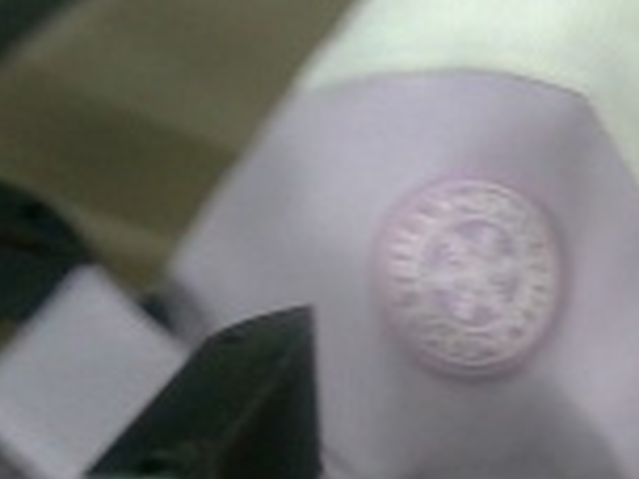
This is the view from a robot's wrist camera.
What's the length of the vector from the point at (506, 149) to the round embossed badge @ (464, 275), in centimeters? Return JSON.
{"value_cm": 2.0}
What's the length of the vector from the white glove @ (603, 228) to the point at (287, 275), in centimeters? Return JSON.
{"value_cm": 4.9}
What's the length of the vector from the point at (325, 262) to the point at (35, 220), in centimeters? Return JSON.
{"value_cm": 4.5}
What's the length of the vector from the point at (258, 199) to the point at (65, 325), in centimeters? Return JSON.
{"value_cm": 3.4}
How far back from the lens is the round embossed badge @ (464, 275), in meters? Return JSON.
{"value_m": 0.134}
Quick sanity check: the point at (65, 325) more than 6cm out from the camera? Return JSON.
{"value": true}
